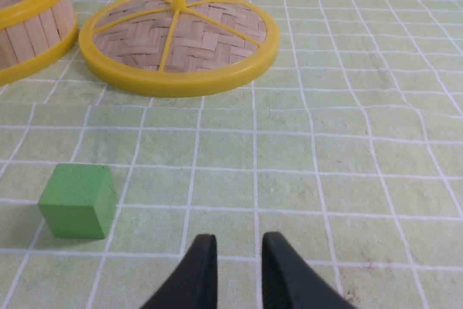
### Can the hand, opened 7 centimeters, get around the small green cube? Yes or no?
yes

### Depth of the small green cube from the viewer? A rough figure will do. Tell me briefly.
The range from the camera to the small green cube is 23 centimeters.

